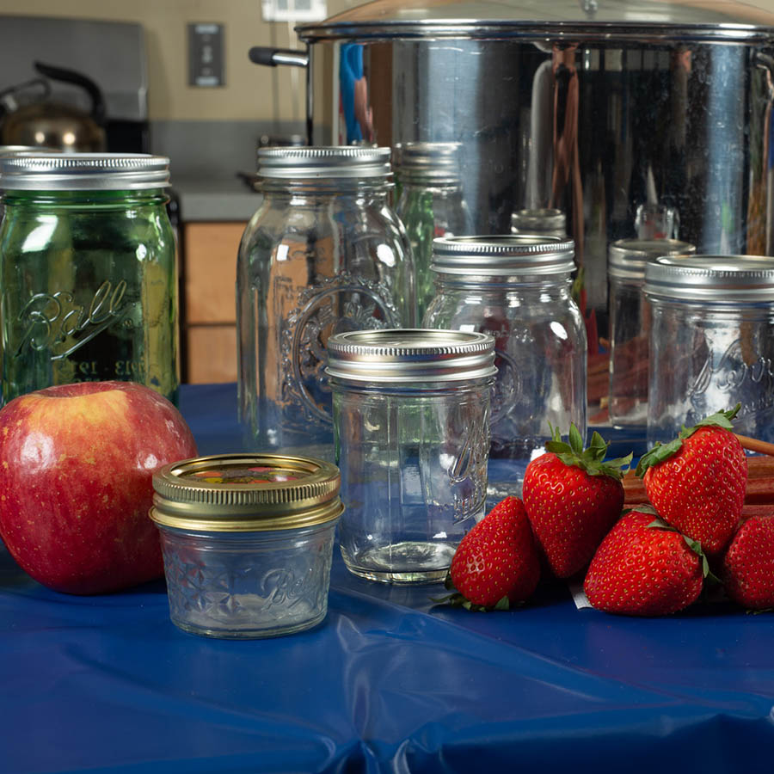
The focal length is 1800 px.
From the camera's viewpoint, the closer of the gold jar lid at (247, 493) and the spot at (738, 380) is the gold jar lid at (247, 493).
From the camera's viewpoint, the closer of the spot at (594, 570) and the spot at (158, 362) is the spot at (594, 570).
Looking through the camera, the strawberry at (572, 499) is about 77cm away.
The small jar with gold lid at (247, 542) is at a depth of 75cm.
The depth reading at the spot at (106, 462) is 79cm.
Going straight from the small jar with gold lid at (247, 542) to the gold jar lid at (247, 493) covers 2cm.
